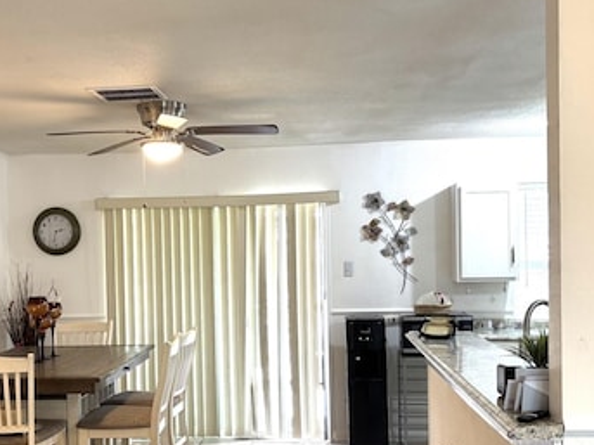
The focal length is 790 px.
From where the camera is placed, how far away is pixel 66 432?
160 inches

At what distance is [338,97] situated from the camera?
14.1ft

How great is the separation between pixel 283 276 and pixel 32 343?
1.94 metres

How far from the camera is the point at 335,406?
600 centimetres

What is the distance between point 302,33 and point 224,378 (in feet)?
11.9

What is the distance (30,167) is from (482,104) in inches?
137

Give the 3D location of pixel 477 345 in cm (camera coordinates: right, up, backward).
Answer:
(85, -59, -384)

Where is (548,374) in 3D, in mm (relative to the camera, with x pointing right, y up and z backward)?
(687, -422, -2234)

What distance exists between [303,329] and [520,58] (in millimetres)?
3075

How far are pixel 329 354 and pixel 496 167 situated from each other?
186 centimetres

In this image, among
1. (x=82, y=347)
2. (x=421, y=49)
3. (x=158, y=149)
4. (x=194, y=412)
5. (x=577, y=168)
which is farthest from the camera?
(x=194, y=412)

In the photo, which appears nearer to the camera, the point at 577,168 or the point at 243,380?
the point at 577,168

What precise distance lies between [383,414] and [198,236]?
6.31ft

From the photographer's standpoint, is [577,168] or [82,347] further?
[82,347]

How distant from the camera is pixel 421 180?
607 cm

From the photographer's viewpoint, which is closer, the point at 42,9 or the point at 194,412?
the point at 42,9

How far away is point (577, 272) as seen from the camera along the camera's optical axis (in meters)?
2.13

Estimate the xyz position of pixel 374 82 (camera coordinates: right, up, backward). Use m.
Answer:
(0.37, 0.68, -3.94)

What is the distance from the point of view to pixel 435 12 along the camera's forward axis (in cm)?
285

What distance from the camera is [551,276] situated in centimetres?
222

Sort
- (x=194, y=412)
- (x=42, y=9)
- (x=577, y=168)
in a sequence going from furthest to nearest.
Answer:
(x=194, y=412)
(x=42, y=9)
(x=577, y=168)

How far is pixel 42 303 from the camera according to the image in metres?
4.57

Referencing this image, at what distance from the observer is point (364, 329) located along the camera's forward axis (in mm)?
5643
